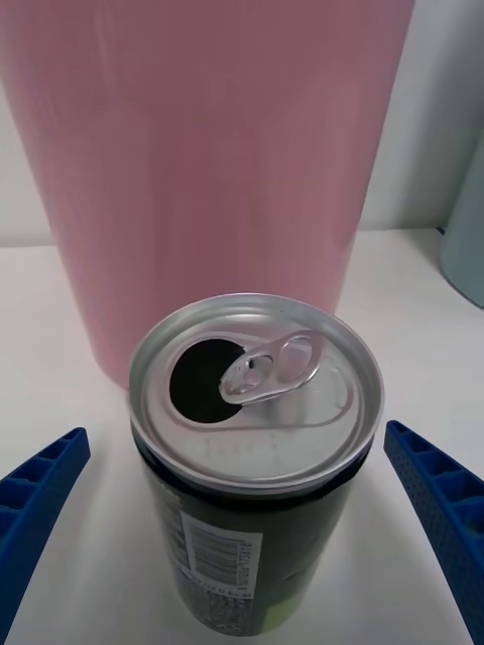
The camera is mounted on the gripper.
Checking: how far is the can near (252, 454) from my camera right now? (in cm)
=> 7.1 cm
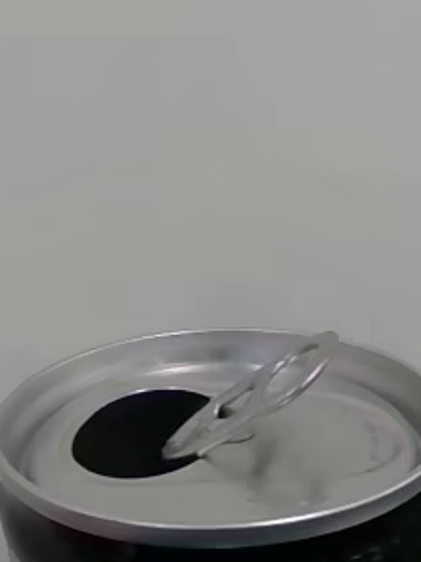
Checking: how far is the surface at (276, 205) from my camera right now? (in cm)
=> 20.5 cm
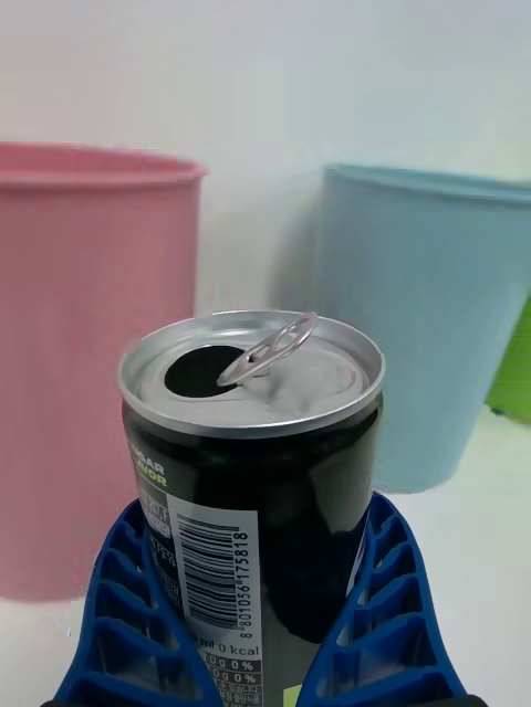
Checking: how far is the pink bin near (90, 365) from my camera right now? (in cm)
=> 17.9 cm
